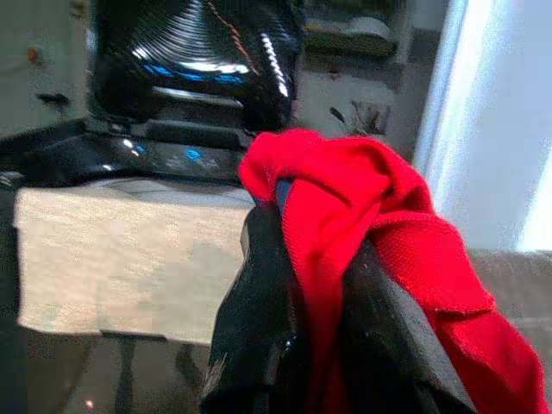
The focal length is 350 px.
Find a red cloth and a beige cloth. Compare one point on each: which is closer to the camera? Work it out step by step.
Red cloth: at (355, 190), depth ≈ 7.5 cm
Beige cloth: at (114, 262), depth ≈ 45.0 cm
Depths: 7.5 < 45.0
Closer: red cloth
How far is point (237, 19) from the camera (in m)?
0.699
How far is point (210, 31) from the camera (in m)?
0.699
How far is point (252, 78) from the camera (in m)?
0.723
